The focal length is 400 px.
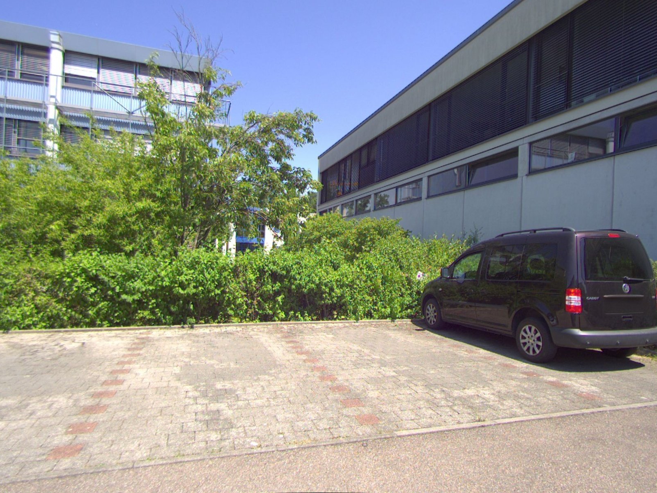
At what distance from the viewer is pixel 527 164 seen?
12.4m

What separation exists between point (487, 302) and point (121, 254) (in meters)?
6.79

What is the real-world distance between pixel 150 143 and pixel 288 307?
4.70 m

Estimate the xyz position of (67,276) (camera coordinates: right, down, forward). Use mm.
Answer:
(-4704, 526, 7235)

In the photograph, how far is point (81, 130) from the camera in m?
8.70

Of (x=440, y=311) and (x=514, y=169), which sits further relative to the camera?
(x=514, y=169)

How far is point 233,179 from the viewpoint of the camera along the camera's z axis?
1136 cm

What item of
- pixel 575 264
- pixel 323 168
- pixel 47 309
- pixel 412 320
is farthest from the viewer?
pixel 323 168

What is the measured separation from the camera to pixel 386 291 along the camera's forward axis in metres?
9.36

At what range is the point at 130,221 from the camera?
27.3 ft

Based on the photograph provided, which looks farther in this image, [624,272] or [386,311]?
[386,311]

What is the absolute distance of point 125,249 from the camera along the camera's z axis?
29.9 feet

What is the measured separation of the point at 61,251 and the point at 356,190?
18.8m

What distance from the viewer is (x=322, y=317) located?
29.0 ft

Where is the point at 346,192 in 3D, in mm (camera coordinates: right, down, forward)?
(1196, -3496, 27313)

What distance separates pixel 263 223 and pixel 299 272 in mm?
3333

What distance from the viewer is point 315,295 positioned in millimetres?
8601

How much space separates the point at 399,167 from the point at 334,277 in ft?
42.6

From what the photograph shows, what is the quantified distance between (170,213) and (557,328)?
7.42 meters

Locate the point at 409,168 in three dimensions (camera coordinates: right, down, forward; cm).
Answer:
(381, -351, 1910)

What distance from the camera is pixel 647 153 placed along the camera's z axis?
29.6 ft

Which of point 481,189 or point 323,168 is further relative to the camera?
point 323,168

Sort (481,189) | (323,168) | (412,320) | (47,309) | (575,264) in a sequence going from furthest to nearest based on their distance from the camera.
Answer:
1. (323,168)
2. (481,189)
3. (412,320)
4. (47,309)
5. (575,264)
